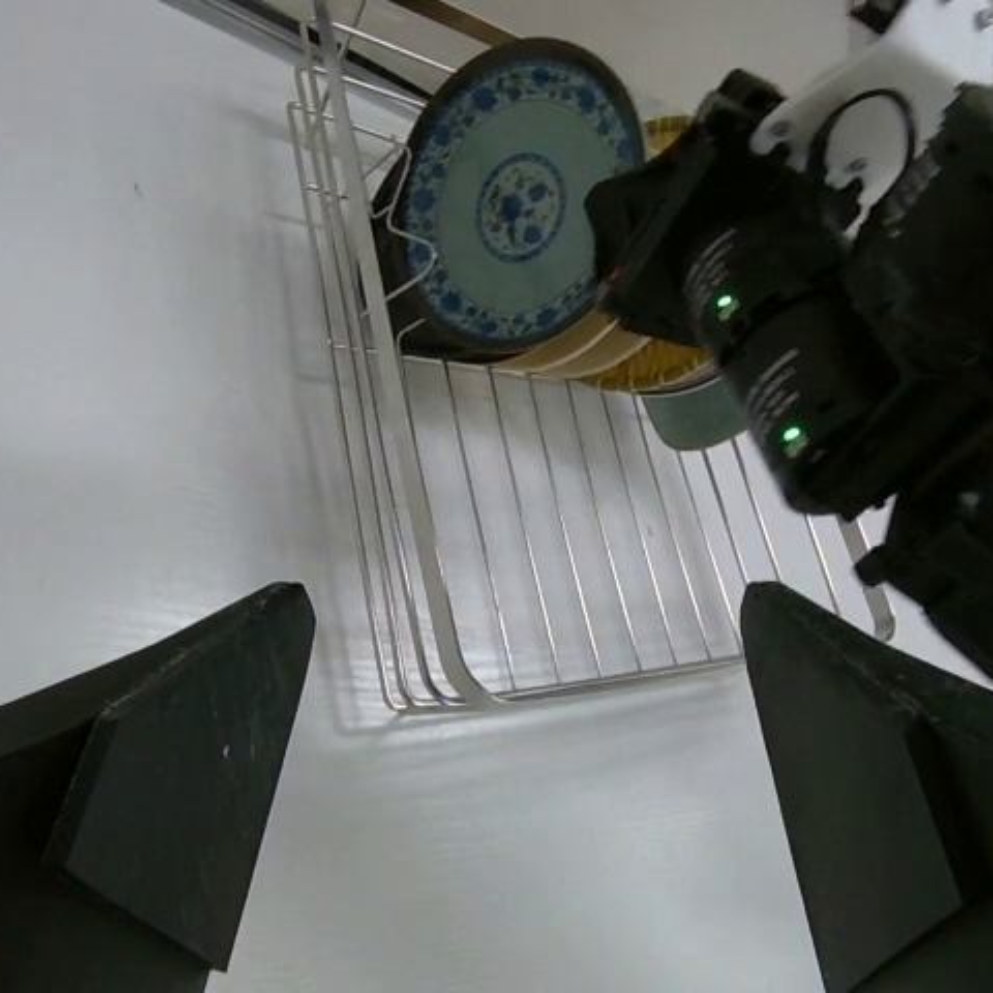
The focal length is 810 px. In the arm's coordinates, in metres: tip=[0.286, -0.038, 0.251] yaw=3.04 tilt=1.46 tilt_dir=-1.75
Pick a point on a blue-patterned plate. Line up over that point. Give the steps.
Blue-patterned plate: at (536, 123)
Where the gripper would land: (194, 812)
Gap right in the image ≈ 0.057 m
Gap up in the image ≈ 0.300 m
Image right, in the arm's axes = (cos(yaw), sin(yaw)) = (cos(3.04), sin(3.04)) = (-0.995, 0.101)
Image up, in the arm's axes = (-sin(yaw), cos(yaw)) = (-0.101, -0.995)
Move = gap right × image right + gap up × image up = 0.057 × (-0.995, 0.101) + 0.300 × (-0.101, -0.995) = (-0.087, -0.293) m
New position = tip + move = (0.286, -0.038) + (-0.087, -0.293) = (0.199, -0.331) m
Length of the move = √((-0.087)² + (-0.293)²) = 0.306 m
Lined up to begin with (within 0.02 m)? 0.306 ≥ 0.02, so no
